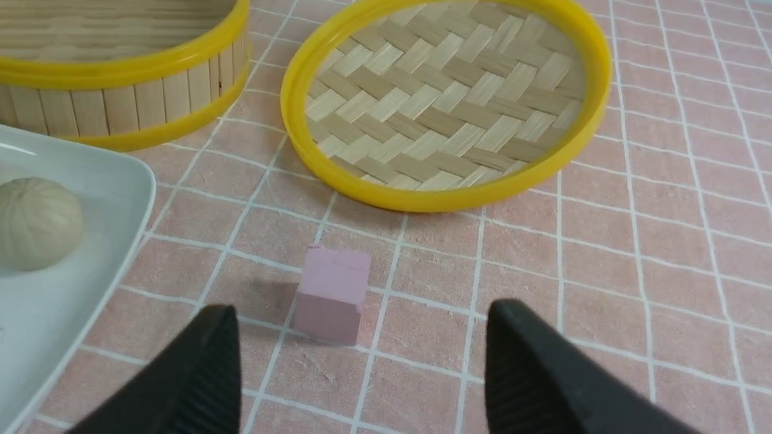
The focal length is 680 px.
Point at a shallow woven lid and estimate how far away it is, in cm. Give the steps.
Pixel: (447, 90)
Endpoints: (306, 111), (585, 80)
Apparent size = sqrt((585 - 306)^2 + (111 - 80)^2) = 281 px
Real size ≈ 19.1 cm
Distance from the camera = focal length * real size / apparent size = 680 * 19.1 / 281 = 46.2 cm
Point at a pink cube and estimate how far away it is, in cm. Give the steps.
Pixel: (330, 294)
Endpoints: (322, 339), (339, 251)
Apparent size = sqrt((339 - 322)^2 + (339 - 251)^2) = 90 px
Real size ≈ 4.7 cm
Distance from the camera = focal length * real size / apparent size = 680 * 4.7 / 90 = 35.5 cm
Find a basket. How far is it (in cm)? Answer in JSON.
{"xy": [84, 13], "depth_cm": 53.0}
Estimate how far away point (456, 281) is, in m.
0.396
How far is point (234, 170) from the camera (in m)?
0.450
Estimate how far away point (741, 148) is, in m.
0.517
